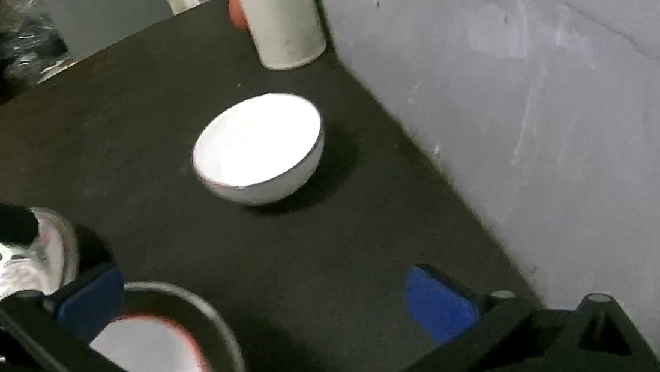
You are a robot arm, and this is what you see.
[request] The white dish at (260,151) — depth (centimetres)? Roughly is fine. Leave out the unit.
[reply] 28
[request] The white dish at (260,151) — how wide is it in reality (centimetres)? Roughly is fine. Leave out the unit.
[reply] 8
